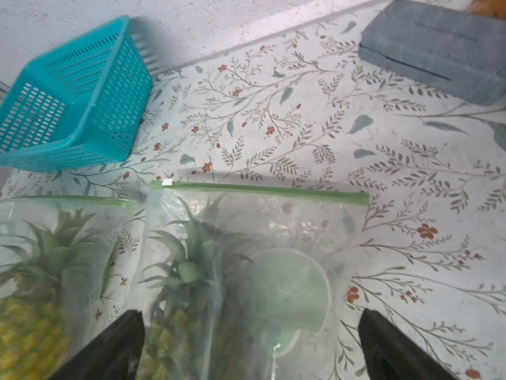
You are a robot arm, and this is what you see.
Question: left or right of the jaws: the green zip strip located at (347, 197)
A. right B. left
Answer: A

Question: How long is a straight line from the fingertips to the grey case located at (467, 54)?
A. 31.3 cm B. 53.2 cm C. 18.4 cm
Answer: A

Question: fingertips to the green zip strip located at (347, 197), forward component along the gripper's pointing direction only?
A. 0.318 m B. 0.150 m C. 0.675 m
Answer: B

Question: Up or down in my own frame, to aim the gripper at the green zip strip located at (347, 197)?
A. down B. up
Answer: A

